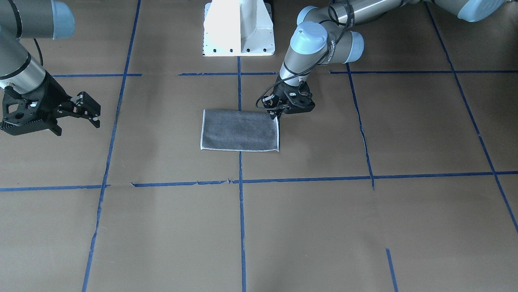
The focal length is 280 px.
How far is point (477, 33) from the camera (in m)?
1.132
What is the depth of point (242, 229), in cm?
77.8
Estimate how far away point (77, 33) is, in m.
1.032
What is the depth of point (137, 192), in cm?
81.1
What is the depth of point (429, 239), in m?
0.788
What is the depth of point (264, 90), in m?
0.968
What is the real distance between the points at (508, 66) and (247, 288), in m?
1.241
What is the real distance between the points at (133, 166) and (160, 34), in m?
0.533
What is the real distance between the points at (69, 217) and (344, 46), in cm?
85.9
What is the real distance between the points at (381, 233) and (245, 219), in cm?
38.4
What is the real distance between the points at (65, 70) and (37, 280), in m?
0.664
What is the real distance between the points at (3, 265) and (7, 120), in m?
0.470
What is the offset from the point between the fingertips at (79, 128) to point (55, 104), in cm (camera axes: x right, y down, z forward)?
2.6, -4.1, -11.3
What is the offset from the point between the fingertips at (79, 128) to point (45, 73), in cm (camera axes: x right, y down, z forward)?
1.6, -9.9, -12.7
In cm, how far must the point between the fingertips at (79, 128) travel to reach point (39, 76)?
18.2
